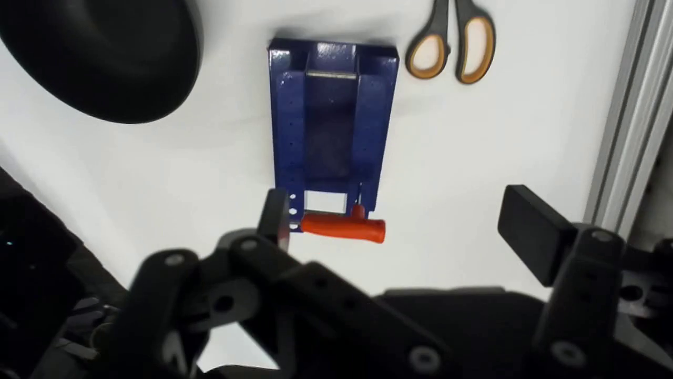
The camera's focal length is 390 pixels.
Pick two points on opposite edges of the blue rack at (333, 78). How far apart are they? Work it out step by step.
True size ~ 16.3 cm
Edge pixels: (323, 191), (334, 43)
Size in the image = sqrt((334 - 323)**2 + (191 - 43)**2) = 148 px
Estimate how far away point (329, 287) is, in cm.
8.7
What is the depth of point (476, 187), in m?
0.504
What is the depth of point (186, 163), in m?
0.481
